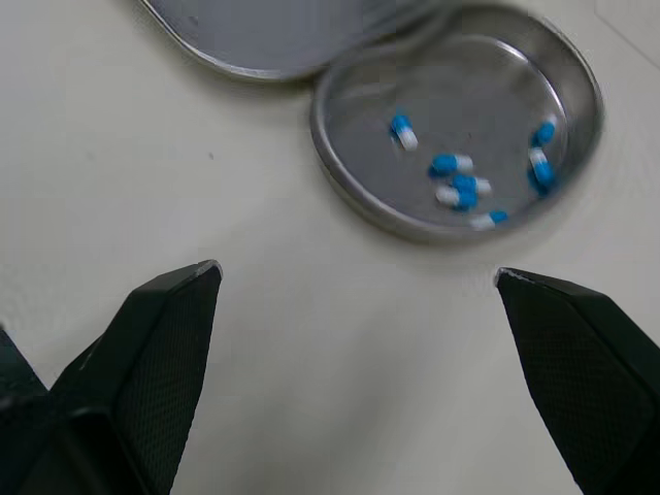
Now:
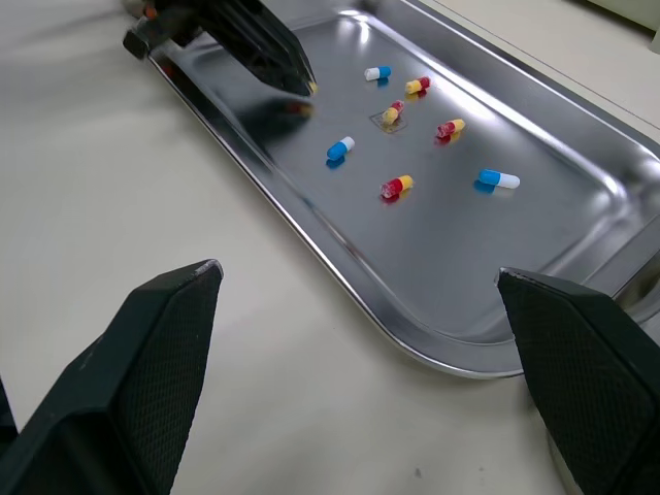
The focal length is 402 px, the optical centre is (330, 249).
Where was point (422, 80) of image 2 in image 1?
out of view
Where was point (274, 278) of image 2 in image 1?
[105, 19]
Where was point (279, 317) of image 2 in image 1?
[108, 48]
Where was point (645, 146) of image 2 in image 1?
out of view
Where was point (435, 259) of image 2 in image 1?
[261, 15]
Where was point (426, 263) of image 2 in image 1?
[251, 18]
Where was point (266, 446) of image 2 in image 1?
[92, 134]
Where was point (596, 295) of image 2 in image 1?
on the gripper
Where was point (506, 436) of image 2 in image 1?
[292, 136]
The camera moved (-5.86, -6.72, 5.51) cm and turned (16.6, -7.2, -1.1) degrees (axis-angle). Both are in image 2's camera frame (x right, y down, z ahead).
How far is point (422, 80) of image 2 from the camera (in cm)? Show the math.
In image 1: out of view, so can't triangulate
Depth ~ 27.9 cm
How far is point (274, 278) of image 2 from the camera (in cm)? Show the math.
In image 1: (105, 19)
Lens distortion: small
Corrected for the turn = (105, 19) rotated by (-16.6, 7.2, 1.1) degrees = (190, 160)
Parallax in y = 160 - 278 = -118 px
Pixels from centre = 160 - 249 = -89 px
Depth = (focal length * move down - pixels from centre * move ahead) / parallax = (402 * (-6.72) - (-89) * 5.51) / (-118) = (-2701.44 - (-490.39)) / (-118) = -2211.05 / (-118) = 18.7 cm
